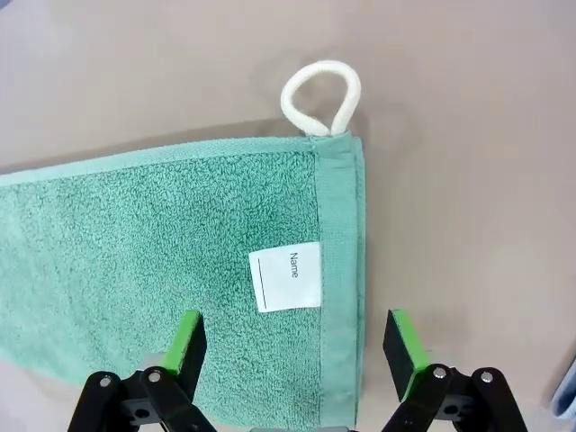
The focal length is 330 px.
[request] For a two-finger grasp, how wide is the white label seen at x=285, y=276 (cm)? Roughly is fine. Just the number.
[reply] 3
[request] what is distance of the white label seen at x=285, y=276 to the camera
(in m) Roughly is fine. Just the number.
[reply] 0.15
